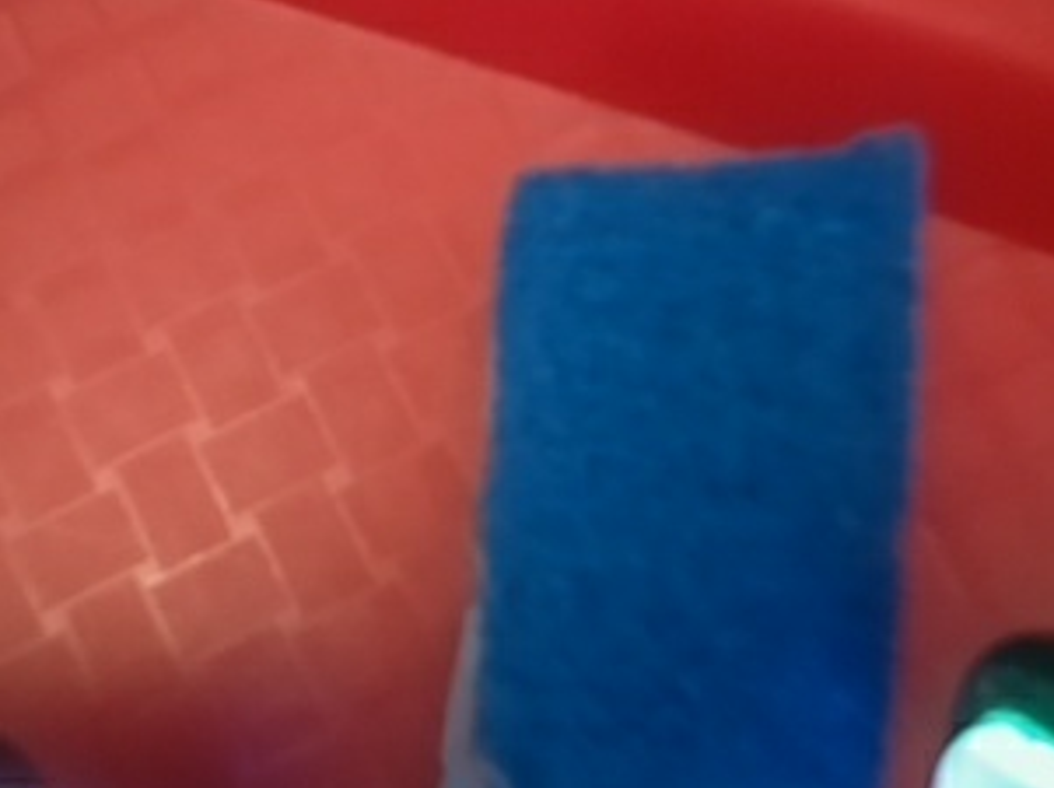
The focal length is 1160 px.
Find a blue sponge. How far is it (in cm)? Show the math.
Location: (670, 737)
Opposite edges: (479, 655), (886, 703)
Size in pixels = √((886 − 479)² + (703 − 655)²) = 410 px
Physical size ≈ 2.6 cm
Depth = focal length × physical size / size in pixels = 1160 × 2.6 / 410 = 7.4 cm
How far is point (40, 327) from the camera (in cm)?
8.6
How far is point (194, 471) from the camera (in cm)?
8.6
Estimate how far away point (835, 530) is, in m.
0.07
